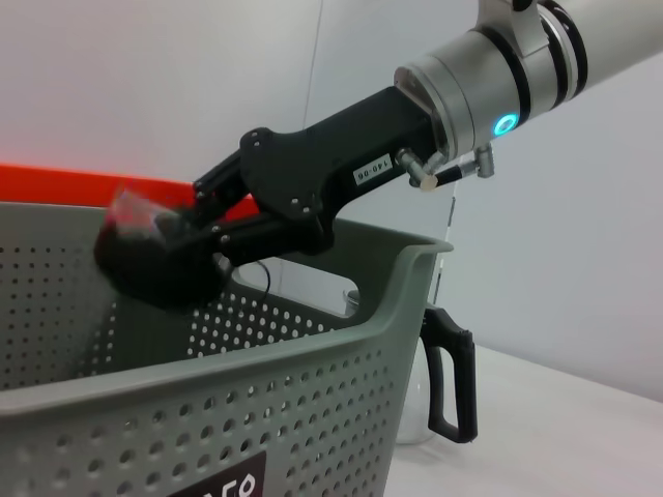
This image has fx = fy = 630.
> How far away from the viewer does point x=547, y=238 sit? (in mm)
884 mm.
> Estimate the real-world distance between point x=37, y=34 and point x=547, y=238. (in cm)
70.0 cm.
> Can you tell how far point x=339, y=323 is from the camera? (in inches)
16.1 in.
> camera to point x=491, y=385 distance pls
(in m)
0.750 m.
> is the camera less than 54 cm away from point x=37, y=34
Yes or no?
Yes.
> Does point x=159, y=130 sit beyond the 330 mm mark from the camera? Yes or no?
Yes.
